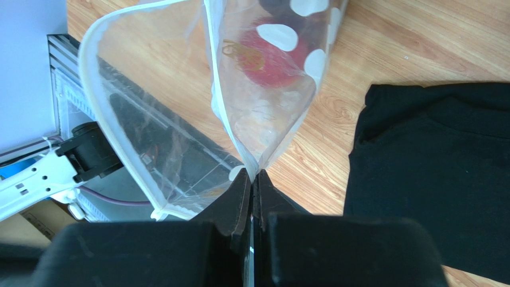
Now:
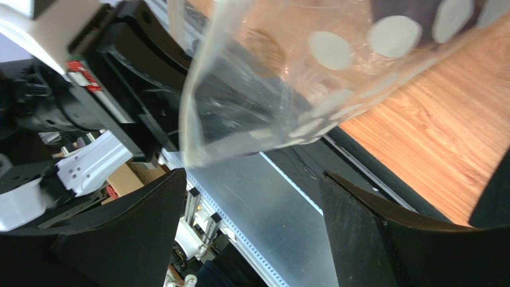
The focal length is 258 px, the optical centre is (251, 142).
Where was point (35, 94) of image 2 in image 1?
moved
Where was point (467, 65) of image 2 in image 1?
[316, 114]
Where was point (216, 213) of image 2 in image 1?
hidden
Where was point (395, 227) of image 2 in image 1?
on the gripper
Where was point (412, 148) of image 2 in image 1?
[296, 175]
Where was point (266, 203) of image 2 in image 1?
hidden
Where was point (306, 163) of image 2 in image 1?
hidden
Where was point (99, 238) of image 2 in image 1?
on the gripper
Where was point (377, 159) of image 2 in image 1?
[275, 187]
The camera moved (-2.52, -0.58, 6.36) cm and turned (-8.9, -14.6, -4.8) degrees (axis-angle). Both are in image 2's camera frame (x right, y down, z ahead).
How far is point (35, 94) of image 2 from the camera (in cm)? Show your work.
Match in image 1: it moved, so can't triangulate
Depth ~ 17.3 cm
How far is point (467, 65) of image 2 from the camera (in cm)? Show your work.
Match in image 1: (316, 114)
Lens distortion: small
With the camera's turn undone = (316, 114) rotated by (8.9, 14.6, 4.8) degrees = (400, 76)
Disparity in x = 400 - 467 = -67 px
Pixels from centre = 400 - 251 = 149 px
Depth = (focal length * move right - pixels from centre * move ahead) / disparity = (258 * (-2.52) - 149 * 6.36) / (-67) = (-650.16 - 947.64) / (-67) = -1597.8 / (-67) = 23.8 cm
